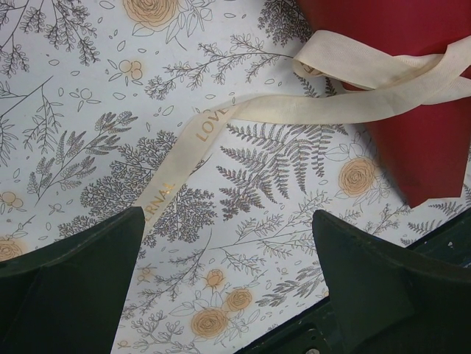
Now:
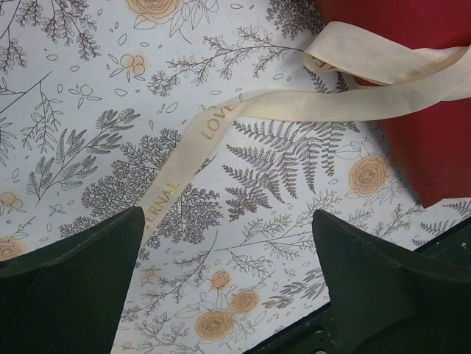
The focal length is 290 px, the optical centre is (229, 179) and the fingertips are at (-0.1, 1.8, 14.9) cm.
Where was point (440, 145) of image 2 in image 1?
[423, 147]
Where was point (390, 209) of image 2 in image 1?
[378, 209]
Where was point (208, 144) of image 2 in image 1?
[203, 145]
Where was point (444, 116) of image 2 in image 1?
[425, 119]
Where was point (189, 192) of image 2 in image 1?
[184, 192]
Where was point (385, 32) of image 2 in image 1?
[368, 40]
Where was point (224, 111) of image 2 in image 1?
[218, 114]
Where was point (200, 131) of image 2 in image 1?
[195, 133]
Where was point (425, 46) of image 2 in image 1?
[404, 53]
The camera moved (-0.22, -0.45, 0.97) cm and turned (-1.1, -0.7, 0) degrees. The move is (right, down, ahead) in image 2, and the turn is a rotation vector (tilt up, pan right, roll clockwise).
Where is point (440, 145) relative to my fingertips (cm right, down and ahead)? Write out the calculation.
Match in image 1: (423, 147)
Lens distortion: small
Corrected for the turn = (423, 147) rotated by (1.1, 0.7, 0) degrees = (429, 141)
Shift in x = 429 - 440 = -11 px
Pixels from centre = 429 - 229 = 200 px
Depth = (focal length * move right - pixels from centre * move ahead) / shift = (290 * (-0.22) - 200 * 0.97) / (-11) = (-63.8 - 194) / (-11) = -257.8 / (-11) = 23.4 cm
Right of the camera ≈ 17.3 cm
Down from the camera ≈ -2.8 cm
Offset = (right, down, depth) - fingertips = (17.3, -2.8, 23.4) - (-0.1, 1.8, 14.9) = (17.4, -4.6, 8.5) cm
Is that point where the fingertips would close? no
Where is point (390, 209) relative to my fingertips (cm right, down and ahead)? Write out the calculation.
Match in image 1: (378, 209)
Lens distortion: small
Corrected for the turn = (378, 209) rotated by (1.1, 0.7, 0) degrees = (382, 204)
Shift in x = 382 - 390 = -8 px, too small to triangulate
Depth ≈ 28.9 cm
Right of the camera ≈ 16.2 cm
Down from the camera ≈ 3.0 cm
Offset = (right, down, depth) - fingertips = (16.2, 3.0, 28.9) - (-0.1, 1.8, 14.9) = (16.3, 1.2, 14.0) cm
Is that point where the fingertips would close? no
